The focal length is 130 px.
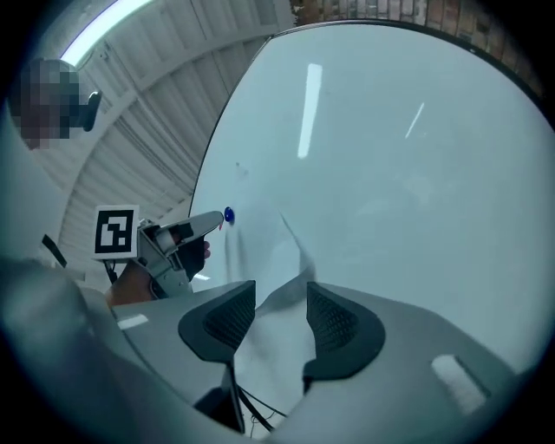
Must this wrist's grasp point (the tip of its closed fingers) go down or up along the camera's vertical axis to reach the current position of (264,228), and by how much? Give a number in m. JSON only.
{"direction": "up", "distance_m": 0.039}

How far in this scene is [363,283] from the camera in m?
0.10

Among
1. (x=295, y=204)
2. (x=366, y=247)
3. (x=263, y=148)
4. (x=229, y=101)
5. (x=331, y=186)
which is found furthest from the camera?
(x=229, y=101)

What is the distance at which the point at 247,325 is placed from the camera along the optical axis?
95 millimetres

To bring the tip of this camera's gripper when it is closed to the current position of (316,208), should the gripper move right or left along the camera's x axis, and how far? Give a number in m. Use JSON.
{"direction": "right", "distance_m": 0.046}

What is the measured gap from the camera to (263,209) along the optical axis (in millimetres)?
186

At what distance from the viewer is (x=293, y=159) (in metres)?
0.15

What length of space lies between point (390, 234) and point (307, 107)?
168 mm

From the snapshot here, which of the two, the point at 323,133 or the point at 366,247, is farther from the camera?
the point at 323,133

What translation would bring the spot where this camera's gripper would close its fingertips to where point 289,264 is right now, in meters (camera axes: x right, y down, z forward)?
(0.020, 0.003, 0.046)

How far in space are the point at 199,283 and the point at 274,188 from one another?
0.56 meters

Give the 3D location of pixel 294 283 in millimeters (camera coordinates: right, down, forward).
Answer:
(19, 77, 146)

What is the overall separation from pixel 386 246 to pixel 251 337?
0.996 feet

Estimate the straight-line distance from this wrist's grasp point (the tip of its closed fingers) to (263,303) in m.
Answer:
0.12

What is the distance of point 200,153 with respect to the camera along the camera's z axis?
1.36 metres

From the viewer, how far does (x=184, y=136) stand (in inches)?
43.27

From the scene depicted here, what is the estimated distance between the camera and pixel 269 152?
0.586 feet

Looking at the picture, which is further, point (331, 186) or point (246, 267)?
point (246, 267)

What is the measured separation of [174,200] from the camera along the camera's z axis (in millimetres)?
1619

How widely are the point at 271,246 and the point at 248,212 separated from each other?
74 mm

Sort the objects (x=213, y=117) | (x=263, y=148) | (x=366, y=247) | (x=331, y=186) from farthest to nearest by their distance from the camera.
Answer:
(x=213, y=117)
(x=263, y=148)
(x=331, y=186)
(x=366, y=247)

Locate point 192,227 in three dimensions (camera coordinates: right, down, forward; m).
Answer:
(-0.123, 0.013, 0.166)

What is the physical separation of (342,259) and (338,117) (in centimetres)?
14.2

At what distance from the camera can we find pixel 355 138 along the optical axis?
100mm

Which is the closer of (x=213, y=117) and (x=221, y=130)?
(x=221, y=130)

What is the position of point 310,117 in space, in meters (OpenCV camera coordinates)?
(0.038, -0.120, 0.130)

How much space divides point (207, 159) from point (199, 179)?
112mm
